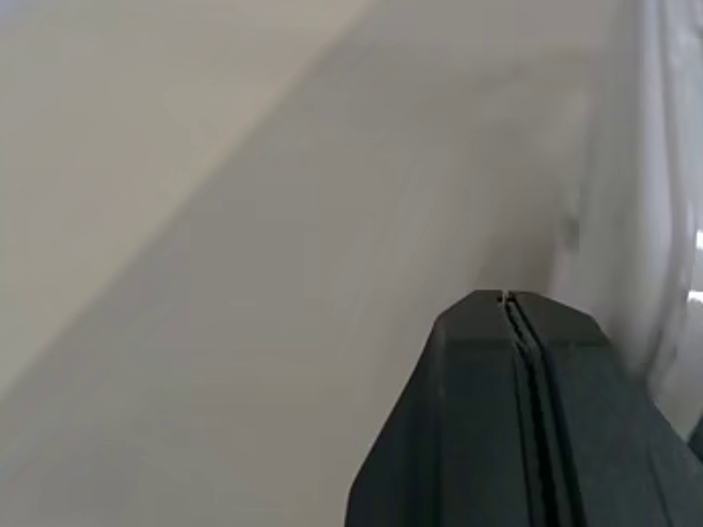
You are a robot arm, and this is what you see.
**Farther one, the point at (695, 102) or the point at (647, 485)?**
point at (695, 102)

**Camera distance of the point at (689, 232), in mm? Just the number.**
87

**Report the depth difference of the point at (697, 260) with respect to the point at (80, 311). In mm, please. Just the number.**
-222

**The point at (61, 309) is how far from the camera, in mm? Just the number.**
311

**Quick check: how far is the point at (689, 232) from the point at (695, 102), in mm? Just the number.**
38

